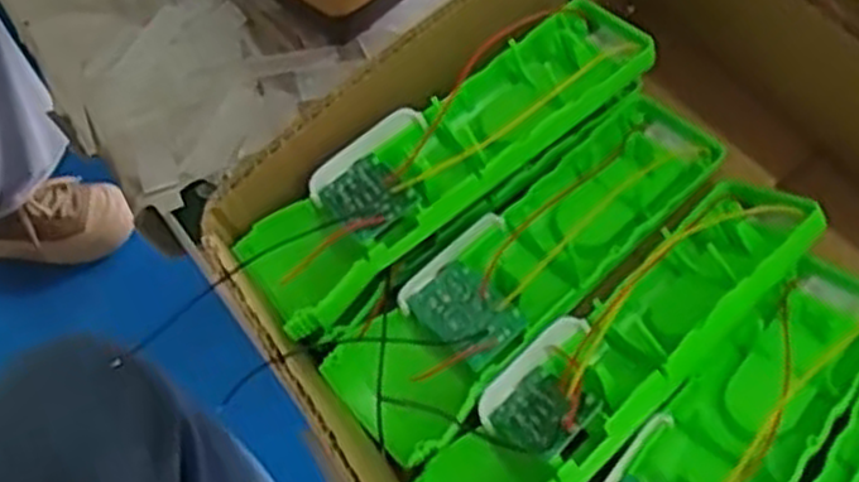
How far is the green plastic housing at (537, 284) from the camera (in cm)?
34.7
